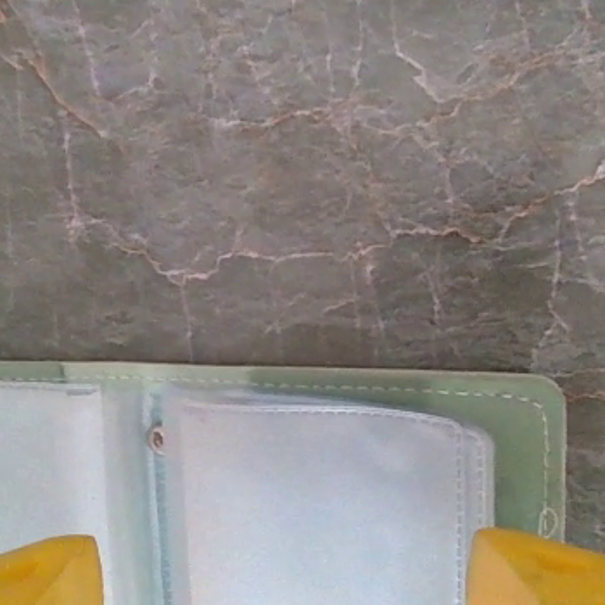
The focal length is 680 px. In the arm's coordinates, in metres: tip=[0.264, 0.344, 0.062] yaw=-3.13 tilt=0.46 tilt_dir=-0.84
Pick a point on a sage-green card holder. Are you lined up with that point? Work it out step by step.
Sage-green card holder: pixel (284, 515)
Where the gripper would land: (343, 468)
Gap right in the picture ≈ -0.011 m
Gap up in the picture ≈ -0.011 m
Picture right, in the arm's axes = (cos(yaw), sin(yaw)) = (cos(-3.13), sin(-3.13)) = (-1.000, -0.012)
Picture up, in the arm's axes = (-sin(yaw), cos(yaw)) = (0.012, -1.000)
Move = gap right × picture right + gap up × picture up = -0.011 × (-1.000, -0.012) + (-0.011) × (0.012, -1.000) = (0.011, 0.011) m
Target = tip + move = (0.264, 0.344) + (0.011, 0.011) = (0.275, 0.355) m
Length of the move = √(0.011² + 0.011²) = 0.016 m
Lined up (within 0.02 m)? 0.016 < 0.02, so yes
